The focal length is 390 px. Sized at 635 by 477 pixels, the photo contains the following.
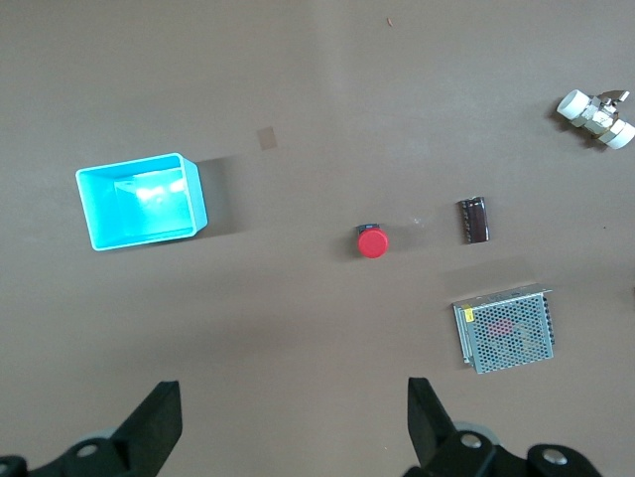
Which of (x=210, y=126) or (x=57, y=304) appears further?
(x=57, y=304)

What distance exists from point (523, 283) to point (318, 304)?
0.998 feet

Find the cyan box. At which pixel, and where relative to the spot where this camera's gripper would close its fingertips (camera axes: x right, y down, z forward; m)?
[140, 199], offset (-0.257, -0.127, 0.404)

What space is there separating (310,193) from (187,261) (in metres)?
0.212

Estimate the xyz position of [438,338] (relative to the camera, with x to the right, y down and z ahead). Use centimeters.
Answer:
(17.7, 14.4, 58.0)

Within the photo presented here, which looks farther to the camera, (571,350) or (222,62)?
(571,350)

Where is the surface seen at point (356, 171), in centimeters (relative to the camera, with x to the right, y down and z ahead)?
(5.2, -10.2, 55.2)

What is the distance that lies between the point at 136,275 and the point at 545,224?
2.006ft

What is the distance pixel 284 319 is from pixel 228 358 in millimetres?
108

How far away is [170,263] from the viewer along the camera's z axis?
580mm

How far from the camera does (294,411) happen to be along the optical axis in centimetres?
60.5

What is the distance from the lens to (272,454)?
2.022 ft

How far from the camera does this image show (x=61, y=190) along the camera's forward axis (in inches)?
22.50

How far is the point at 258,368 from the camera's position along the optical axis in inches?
23.50

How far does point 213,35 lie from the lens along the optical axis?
534 millimetres

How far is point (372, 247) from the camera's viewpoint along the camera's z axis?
491mm

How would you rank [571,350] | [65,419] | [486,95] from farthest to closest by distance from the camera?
[65,419] → [571,350] → [486,95]

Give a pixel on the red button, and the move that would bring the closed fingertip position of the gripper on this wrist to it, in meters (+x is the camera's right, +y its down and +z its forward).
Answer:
(372, 241), offset (0.076, -0.063, 0.326)

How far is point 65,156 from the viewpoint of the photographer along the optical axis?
1.852 ft
